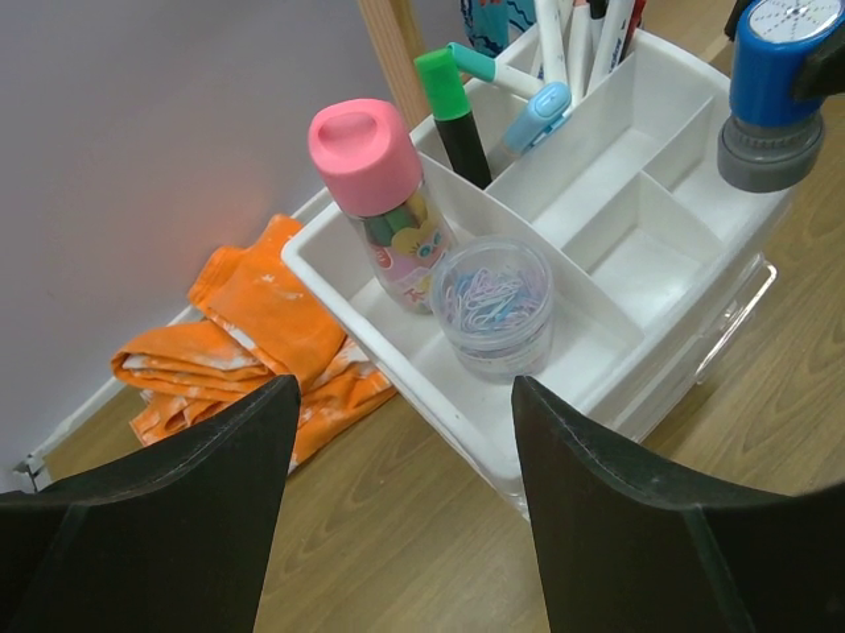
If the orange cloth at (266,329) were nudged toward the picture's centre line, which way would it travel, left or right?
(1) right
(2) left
1
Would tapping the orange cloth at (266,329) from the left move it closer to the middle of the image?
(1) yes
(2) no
1
